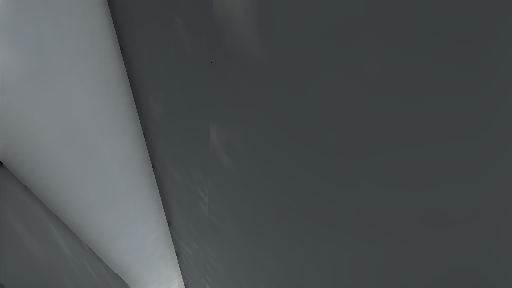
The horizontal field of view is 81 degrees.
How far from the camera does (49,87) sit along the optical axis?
23.6cm

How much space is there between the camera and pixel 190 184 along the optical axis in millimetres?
319

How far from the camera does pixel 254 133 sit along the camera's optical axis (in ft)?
0.55

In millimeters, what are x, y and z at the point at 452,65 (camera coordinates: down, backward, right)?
(-20, -77, 50)

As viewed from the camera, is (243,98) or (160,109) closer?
(243,98)

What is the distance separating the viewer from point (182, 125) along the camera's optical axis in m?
0.24

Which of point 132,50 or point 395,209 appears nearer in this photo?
point 395,209

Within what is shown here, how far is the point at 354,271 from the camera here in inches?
6.51

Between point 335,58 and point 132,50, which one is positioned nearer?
point 335,58

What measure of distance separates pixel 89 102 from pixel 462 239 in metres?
0.29

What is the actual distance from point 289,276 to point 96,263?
0.922 feet

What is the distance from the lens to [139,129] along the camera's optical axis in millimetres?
346

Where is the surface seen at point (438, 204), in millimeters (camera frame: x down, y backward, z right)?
(20, -102, 61)

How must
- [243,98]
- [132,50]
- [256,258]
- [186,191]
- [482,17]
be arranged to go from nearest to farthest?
[482,17]
[243,98]
[132,50]
[256,258]
[186,191]

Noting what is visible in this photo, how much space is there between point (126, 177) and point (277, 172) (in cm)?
28.5

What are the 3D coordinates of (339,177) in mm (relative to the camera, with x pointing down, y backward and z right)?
(15, -133, 37)

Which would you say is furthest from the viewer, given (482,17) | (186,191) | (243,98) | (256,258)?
(186,191)

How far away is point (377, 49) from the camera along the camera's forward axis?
3.51 inches

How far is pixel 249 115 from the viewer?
16.1 cm

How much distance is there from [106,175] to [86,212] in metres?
0.06

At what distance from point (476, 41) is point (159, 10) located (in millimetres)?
157

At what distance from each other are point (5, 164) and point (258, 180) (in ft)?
0.72

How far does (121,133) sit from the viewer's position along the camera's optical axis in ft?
1.08
